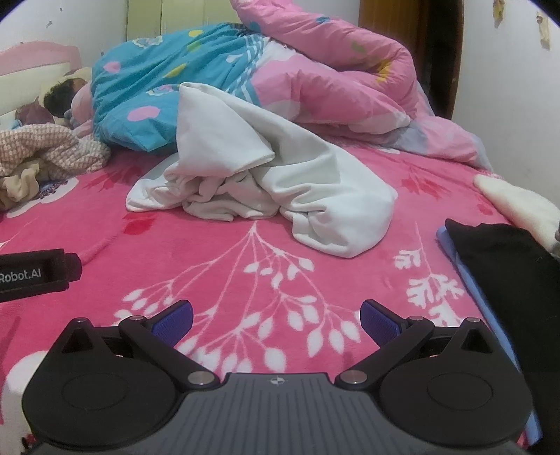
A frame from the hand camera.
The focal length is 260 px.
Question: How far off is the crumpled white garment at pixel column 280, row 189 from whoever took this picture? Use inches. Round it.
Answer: Roughly 12 in.

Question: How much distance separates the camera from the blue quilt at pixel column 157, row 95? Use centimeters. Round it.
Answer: It's roughly 45 cm from the lens.

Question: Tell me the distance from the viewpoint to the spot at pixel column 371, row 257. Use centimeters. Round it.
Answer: About 26 cm from the camera.

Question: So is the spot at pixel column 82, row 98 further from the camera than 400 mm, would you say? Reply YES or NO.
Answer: YES

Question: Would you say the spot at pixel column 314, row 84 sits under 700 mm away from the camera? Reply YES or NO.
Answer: YES

